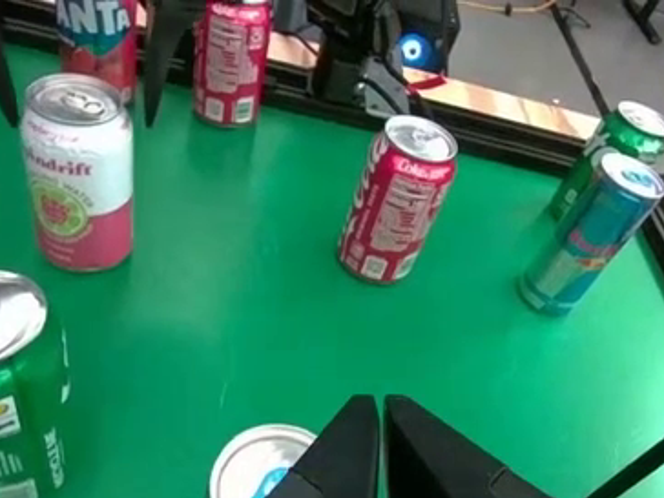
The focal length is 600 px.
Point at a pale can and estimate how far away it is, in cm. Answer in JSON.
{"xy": [75, 121], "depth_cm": 33.8}
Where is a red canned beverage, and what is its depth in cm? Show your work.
Pixel: (234, 28)
Edges: (196, 61), (265, 64)
Apparent size = sqrt((265 - 196)^2 + (64 - 61)^2) = 69 px
True size: about 6.2 cm
Distance from the camera = focal length * true size / apparent size = 600 * 6.2 / 69 = 53.9 cm
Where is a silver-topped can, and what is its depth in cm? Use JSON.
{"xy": [258, 456], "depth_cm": 22.2}
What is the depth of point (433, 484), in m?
0.073
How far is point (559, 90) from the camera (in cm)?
288.5
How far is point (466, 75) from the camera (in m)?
2.723
